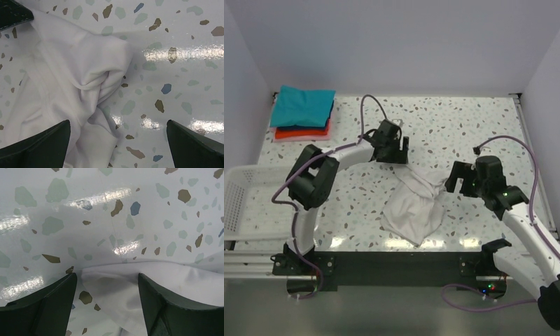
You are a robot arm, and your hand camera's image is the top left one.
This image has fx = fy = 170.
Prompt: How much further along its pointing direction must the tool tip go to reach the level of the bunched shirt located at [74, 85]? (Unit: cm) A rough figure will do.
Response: Approx. 8cm

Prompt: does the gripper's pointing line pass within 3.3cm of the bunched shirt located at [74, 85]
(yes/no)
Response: No

